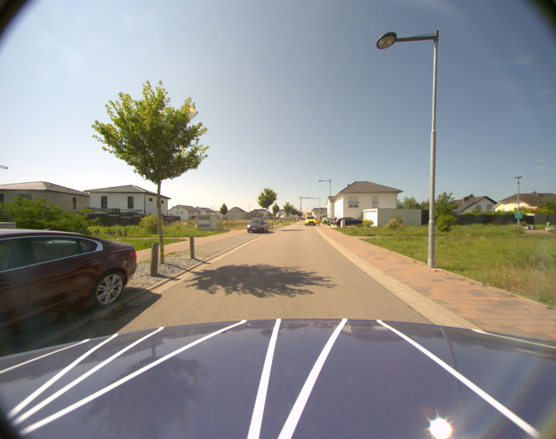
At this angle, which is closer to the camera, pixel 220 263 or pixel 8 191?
pixel 220 263

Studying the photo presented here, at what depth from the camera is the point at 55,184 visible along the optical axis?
38791mm

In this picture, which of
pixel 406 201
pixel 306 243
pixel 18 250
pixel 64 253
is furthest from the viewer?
pixel 406 201

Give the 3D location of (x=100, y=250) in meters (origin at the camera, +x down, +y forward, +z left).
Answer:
(0.54, 3.57, 3.27)

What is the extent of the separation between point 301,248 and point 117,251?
7867 mm

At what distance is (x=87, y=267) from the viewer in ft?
10.3

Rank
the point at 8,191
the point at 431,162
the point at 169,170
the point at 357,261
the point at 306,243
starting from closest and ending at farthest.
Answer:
the point at 431,162 → the point at 169,170 → the point at 357,261 → the point at 306,243 → the point at 8,191

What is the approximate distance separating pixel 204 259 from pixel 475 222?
39.0 meters

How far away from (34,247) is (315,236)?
1494 centimetres

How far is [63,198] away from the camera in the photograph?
3573cm

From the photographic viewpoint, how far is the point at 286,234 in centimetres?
1869

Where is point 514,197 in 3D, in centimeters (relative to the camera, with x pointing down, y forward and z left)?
(-616, 4914, -5927)

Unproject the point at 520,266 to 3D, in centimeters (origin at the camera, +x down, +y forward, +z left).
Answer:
(114, 501, -621)

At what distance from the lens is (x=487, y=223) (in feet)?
93.0

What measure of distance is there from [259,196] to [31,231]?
18.9 meters

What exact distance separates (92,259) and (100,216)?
25373 mm

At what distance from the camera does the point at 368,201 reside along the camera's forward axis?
33695 mm

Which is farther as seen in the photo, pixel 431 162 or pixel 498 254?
pixel 498 254

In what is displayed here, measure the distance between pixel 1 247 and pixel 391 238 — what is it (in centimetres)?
1423

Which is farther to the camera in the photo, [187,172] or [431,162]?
[187,172]

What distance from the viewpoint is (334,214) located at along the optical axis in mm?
50285

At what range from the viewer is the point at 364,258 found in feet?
24.6

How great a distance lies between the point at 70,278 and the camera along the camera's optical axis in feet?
9.43
